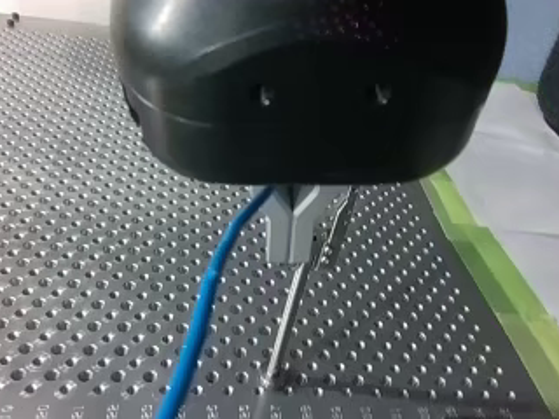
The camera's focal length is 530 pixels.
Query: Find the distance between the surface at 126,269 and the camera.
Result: 40.8 cm.
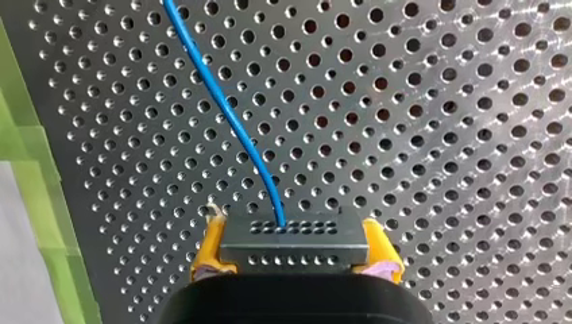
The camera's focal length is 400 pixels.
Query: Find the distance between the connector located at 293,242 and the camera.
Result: 12.0 cm.
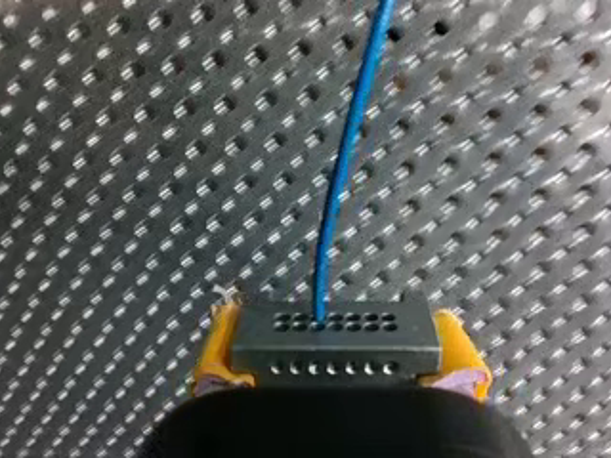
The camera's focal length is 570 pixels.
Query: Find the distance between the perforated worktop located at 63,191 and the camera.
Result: 30.6 cm.
